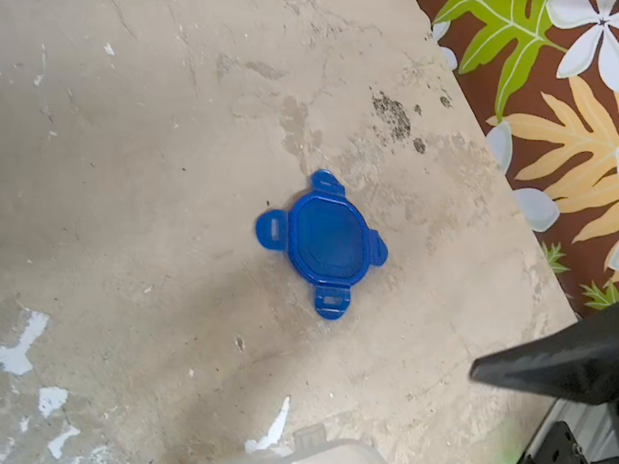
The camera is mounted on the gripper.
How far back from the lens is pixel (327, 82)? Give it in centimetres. 48
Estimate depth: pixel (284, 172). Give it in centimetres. 42
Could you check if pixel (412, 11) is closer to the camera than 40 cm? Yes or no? No
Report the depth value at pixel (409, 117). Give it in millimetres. 525
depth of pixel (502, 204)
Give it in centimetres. 56
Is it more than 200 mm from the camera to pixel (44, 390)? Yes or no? Yes
